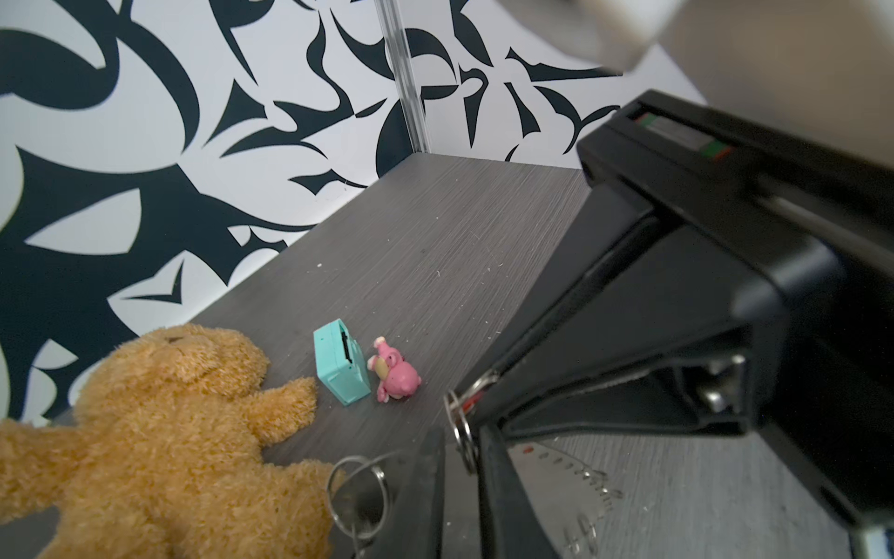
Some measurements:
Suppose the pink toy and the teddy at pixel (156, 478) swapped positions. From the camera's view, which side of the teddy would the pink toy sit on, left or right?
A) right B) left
B
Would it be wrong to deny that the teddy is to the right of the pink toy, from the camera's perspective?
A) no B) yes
A
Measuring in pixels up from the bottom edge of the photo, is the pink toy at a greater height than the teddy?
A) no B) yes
B
